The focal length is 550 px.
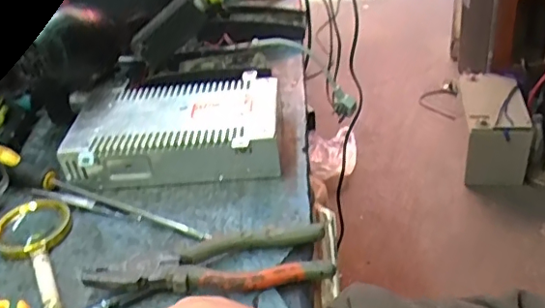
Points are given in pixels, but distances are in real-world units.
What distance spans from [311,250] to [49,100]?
383 mm

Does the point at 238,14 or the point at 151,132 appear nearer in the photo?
the point at 151,132

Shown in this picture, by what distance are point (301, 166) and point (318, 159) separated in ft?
4.155

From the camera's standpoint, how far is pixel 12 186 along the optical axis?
0.568m

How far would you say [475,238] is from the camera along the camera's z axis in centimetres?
153.2

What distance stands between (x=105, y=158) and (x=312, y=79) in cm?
151.3

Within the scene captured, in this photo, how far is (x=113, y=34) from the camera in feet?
2.149

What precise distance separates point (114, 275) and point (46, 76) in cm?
23.9

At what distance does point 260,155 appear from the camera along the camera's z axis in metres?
0.531

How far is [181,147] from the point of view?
0.526 m

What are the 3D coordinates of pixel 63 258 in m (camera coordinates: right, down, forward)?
(-0.185, 0.092, 0.486)

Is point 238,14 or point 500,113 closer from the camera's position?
point 238,14

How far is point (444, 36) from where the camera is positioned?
2.198 meters

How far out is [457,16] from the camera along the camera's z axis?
6.972 feet

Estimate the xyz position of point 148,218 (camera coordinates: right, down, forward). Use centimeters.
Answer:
(-11.5, 5.9, 50.9)

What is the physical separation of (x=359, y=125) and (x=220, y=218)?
1.598 m

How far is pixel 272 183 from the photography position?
1.778 feet

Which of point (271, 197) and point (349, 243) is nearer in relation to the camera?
point (271, 197)

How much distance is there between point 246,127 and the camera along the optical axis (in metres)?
0.528

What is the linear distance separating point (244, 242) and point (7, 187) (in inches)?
10.38

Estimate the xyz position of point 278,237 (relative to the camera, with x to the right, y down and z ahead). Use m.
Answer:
(0.005, 0.070, 0.460)

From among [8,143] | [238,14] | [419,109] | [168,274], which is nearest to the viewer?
[168,274]

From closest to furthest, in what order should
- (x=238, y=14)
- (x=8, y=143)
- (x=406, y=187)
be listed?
(x=8, y=143)
(x=238, y=14)
(x=406, y=187)
